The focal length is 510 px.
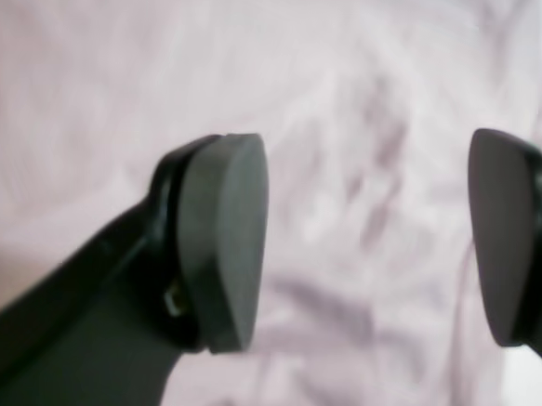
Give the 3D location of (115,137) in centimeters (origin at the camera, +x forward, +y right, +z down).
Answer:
(23.4, -6.5, -2.9)

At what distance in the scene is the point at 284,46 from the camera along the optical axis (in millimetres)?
247

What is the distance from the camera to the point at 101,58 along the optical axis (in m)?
0.237

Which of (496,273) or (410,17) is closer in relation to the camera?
(496,273)

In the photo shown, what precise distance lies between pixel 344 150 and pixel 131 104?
98 millimetres

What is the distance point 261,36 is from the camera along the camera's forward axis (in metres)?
0.246

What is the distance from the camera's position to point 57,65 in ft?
0.770

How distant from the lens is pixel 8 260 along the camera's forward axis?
225mm

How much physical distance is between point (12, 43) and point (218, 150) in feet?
0.591

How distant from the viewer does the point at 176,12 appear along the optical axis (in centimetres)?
24.3

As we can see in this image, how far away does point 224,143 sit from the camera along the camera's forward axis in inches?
3.80

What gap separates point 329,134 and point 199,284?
0.169 metres

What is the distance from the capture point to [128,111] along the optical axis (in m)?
0.236

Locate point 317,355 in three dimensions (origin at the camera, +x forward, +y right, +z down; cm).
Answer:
(23.3, 2.2, 6.9)

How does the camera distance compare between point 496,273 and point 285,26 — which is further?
point 285,26

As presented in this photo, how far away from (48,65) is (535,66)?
9.43 inches

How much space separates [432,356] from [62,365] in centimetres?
20.4

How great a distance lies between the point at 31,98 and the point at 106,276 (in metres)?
0.182

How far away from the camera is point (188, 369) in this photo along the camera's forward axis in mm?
229

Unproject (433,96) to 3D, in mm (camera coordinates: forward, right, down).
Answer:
(251, 84, -55)

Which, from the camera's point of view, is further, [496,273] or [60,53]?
[60,53]
